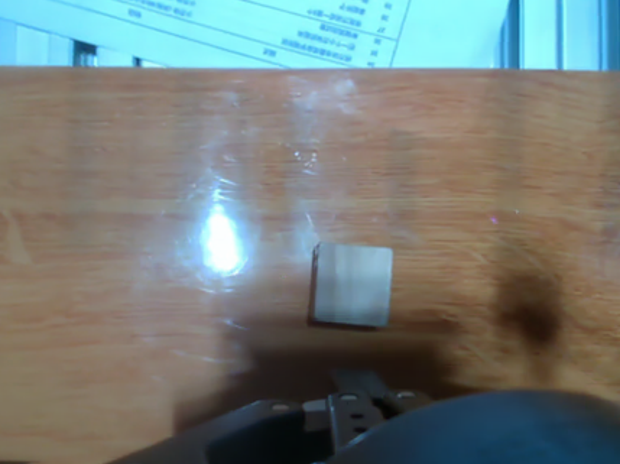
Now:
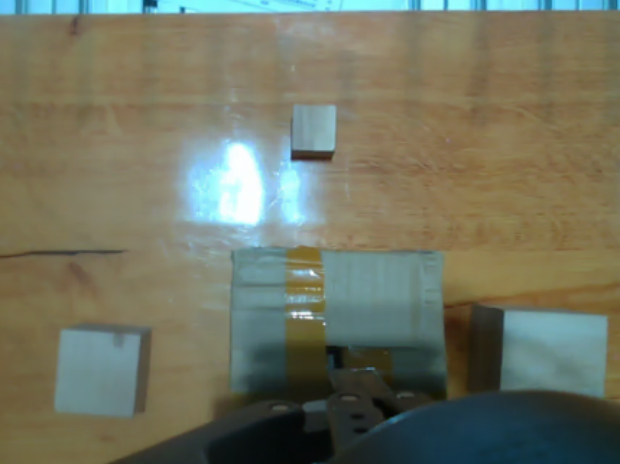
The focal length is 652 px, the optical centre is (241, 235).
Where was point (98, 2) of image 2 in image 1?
[2, 47]
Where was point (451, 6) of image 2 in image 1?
[568, 62]
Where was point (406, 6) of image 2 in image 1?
[497, 61]
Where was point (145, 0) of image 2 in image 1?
[77, 46]
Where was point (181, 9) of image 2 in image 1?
[135, 61]
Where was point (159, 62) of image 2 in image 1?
[97, 146]
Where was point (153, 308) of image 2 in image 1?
out of view
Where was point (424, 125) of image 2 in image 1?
[528, 253]
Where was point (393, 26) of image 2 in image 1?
[477, 94]
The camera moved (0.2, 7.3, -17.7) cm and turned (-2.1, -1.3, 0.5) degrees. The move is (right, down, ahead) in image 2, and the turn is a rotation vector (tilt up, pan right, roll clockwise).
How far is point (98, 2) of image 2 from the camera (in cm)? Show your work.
Match in image 1: (2, 47)
Lens distortion: small
Without the rotation = (2, 47) rotated by (2.1, 1.3, -0.5) degrees = (14, 25)
Shift in x = 14 - 98 = -84 px
Pixels from centre = 14 - 241 = -227 px
Depth = (focal length · move right - pixels from centre · move ahead) / shift = (652 · 0.2 - (-227) · (-17.7)) / (-84) = (130.4 - 4017.9) / (-84) = -3887.5 / (-84) = 46.3 cm
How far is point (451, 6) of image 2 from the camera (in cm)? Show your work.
Match in image 1: (568, 62)
Lens distortion: small
Without the rotation = (568, 62) rotated by (2.1, 1.3, -0.5) degrees = (589, 31)
Shift in x = 589 - 451 = 138 px
Pixels from centre = 589 - 241 = 348 px
Depth = (focal length · move right - pixels from centre · move ahead) / shift = (652 · 0.2 - 348 · (-17.7)) / 138 = (130.4 - (-6159.6)) / 138 = 6290 / 138 = 45.6 cm
